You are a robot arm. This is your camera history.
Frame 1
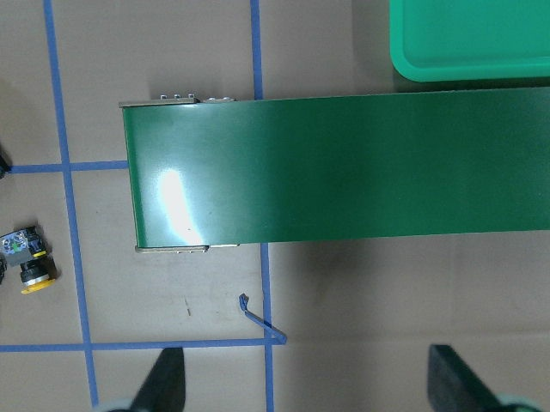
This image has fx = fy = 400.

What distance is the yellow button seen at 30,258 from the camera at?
about 477 mm
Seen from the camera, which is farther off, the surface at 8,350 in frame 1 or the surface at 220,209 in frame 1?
the surface at 8,350 in frame 1
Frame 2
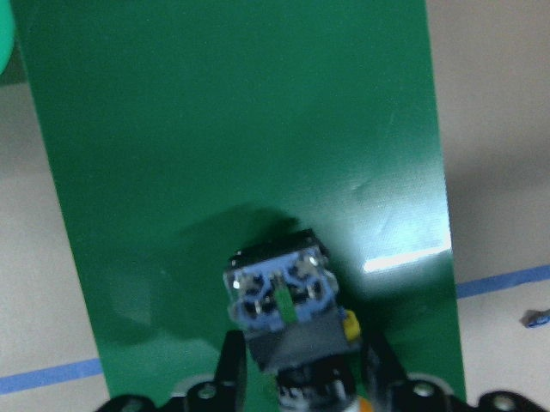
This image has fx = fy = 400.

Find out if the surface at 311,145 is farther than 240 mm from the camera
no
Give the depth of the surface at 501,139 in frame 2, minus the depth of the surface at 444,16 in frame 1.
-210 mm
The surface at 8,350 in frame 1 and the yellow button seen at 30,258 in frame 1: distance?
about 154 mm
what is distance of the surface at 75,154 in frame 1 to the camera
about 485 mm
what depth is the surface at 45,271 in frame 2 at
about 220 mm
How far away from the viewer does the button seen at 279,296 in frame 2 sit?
about 130 mm
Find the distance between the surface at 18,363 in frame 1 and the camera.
about 533 mm
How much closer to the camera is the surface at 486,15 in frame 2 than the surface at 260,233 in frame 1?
189 mm
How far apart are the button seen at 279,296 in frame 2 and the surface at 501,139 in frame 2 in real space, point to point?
about 193 mm
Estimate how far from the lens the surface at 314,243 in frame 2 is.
about 137 mm
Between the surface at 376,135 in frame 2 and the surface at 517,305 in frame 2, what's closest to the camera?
the surface at 376,135 in frame 2
